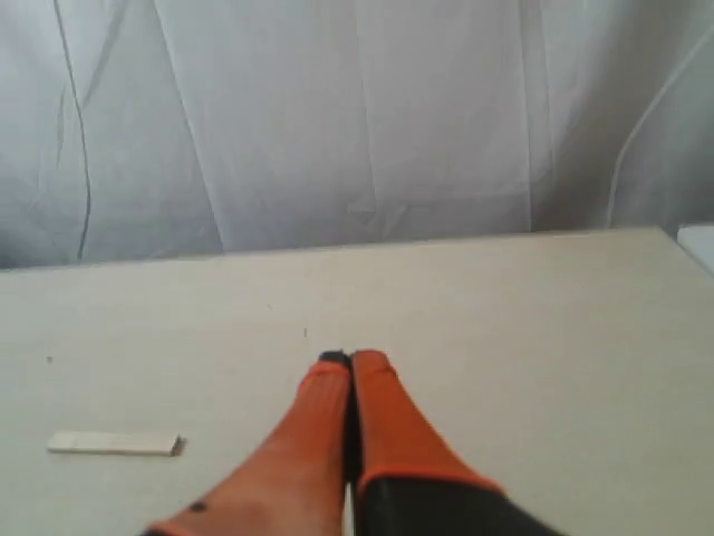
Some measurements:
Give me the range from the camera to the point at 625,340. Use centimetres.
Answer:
51.6 centimeters
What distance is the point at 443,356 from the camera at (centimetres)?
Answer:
51.6 centimeters
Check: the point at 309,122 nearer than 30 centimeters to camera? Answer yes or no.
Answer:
No
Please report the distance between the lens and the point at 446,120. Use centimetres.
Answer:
72.3 centimeters
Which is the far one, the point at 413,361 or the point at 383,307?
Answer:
The point at 383,307
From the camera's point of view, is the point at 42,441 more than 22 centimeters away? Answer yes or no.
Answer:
Yes
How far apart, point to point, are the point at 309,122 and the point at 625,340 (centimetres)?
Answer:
45.5 centimeters
